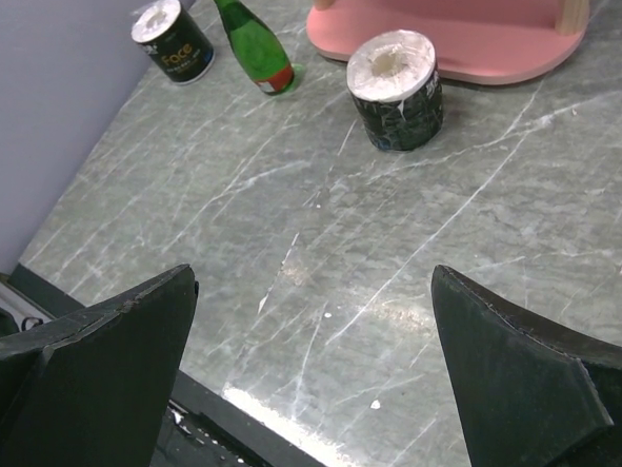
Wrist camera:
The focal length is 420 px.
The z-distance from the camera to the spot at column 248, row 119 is 25.7 inches.
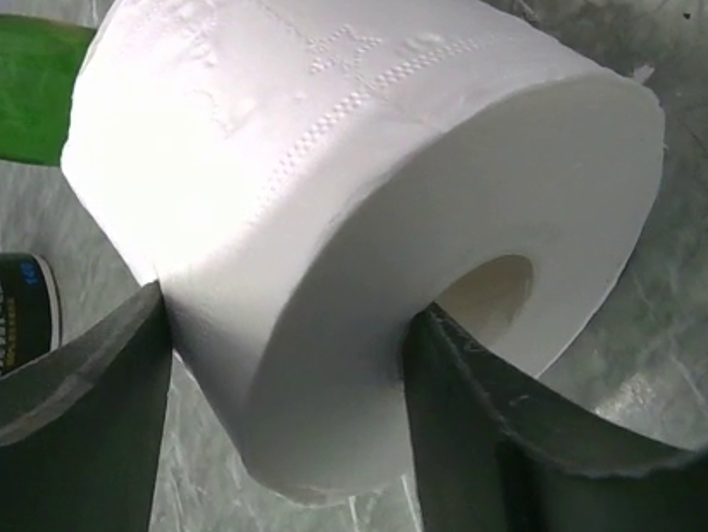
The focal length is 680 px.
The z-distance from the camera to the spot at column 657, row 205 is 6.9 inches.
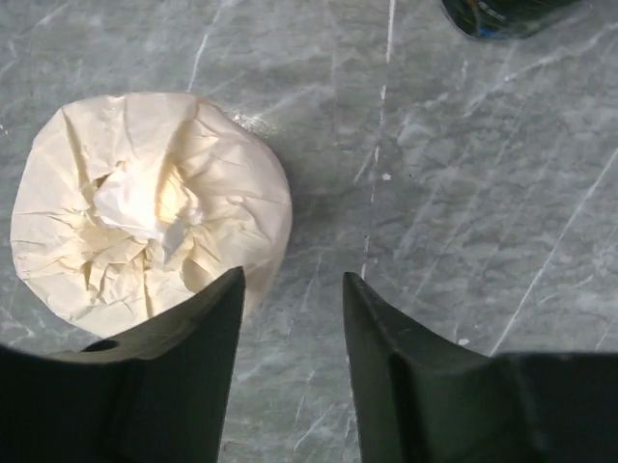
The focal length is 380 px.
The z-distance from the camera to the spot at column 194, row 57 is 9.8 inches.
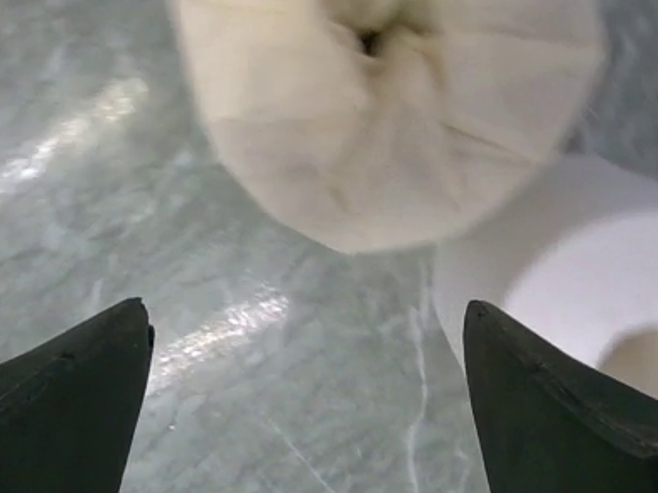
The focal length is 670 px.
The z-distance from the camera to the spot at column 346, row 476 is 13.6 inches.
